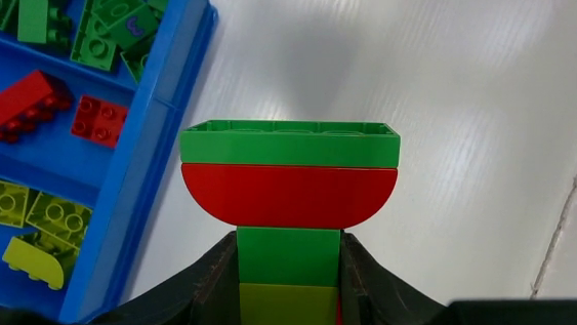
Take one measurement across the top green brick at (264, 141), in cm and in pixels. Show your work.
Real span ≈ 6.2 cm
Edge pixels: (180, 139), (398, 146)
Span in pixels = √((398 − 180)² + (146 − 139)²) = 218 px
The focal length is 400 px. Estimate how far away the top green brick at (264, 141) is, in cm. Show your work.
Distance from the camera = focal length × real span ÷ span in pixels = 400 × 6.2 ÷ 218 = 11.4 cm
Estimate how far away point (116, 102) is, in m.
0.312
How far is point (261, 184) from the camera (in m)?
0.118
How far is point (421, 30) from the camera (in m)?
0.322
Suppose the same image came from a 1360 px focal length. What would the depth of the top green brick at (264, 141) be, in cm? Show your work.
Distance from the camera = focal length × real span ÷ span in pixels = 1360 × 6.2 ÷ 218 = 38.7 cm
